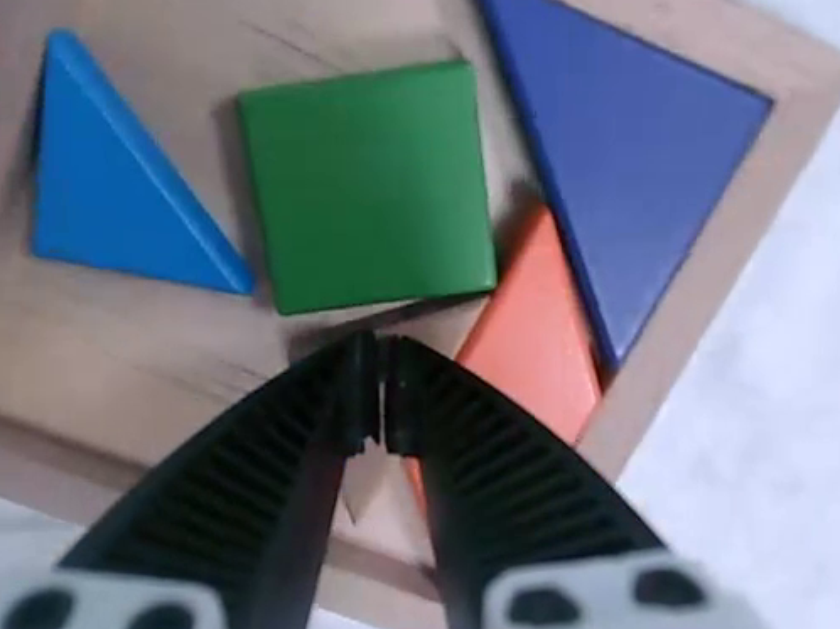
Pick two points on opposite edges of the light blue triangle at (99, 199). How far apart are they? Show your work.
Physical span ≈ 2.6 cm
Edges: (32, 250), (163, 152)
Apparent span = √((163 - 32)² + (250 - 152)²) = 164 px
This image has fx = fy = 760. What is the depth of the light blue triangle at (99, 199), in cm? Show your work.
Depth = focal length · physical span / apparent span = 760 · 2.6 / 164 = 12.0 cm
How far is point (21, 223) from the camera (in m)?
0.123
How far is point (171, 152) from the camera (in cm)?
11.9
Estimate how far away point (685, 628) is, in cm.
7.0
